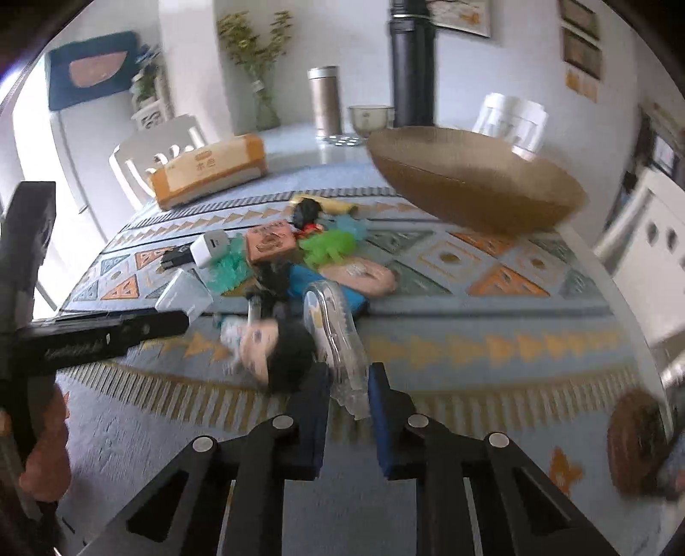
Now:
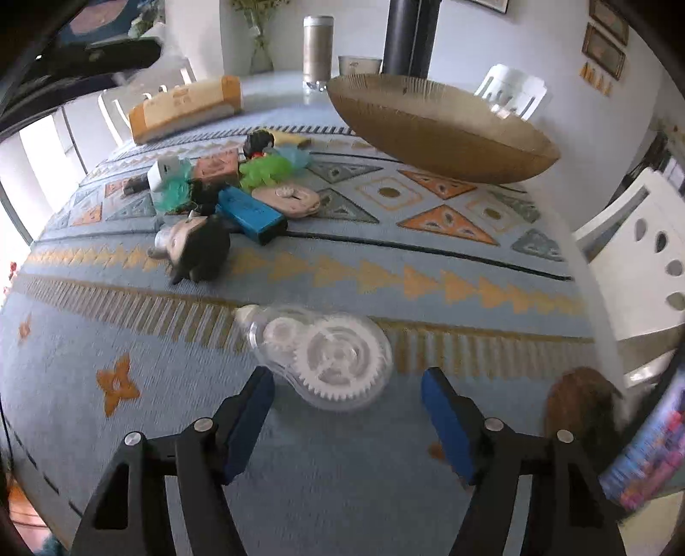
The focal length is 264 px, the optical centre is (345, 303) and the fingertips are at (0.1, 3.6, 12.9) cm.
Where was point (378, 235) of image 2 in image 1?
[454, 305]
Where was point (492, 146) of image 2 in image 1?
[534, 203]
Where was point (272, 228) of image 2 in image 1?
[358, 313]
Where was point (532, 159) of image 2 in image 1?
[567, 210]
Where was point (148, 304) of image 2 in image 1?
[231, 399]
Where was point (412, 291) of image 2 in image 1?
[496, 357]
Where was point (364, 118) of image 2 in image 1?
[412, 182]
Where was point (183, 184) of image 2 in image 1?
[241, 263]
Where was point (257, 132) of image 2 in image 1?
[305, 201]
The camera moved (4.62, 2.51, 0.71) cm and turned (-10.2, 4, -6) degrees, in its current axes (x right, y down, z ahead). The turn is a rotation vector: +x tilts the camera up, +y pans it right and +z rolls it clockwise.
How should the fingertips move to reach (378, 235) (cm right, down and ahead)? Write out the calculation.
Match in image 1: (454, 305)
Lens distortion: too large to triangulate
Estimated depth ≈ 18.1 cm
Right of the camera ≈ 2.3 cm
Down from the camera ≈ -4.9 cm
Offset = (right, down, depth) − fingertips = (2.3, -4.9, 18.1) − (0.1, 3.6, 12.9) = (2.2, -8.5, 5.2) cm
Is that point where the fingertips would close? no
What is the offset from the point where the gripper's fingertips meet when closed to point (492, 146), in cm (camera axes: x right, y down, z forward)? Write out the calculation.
Match in image 1: (534, 203)
Lens distortion: too large to triangulate
Estimated depth ≈ 14.3 cm
Right of the camera ≈ 10.6 cm
Down from the camera ≈ -11.4 cm
Offset = (right, down, depth) − fingertips = (10.6, -11.4, 14.3) − (0.1, 3.6, 12.9) = (10.5, -15.0, 1.4) cm
Is that point where the fingertips would close? no
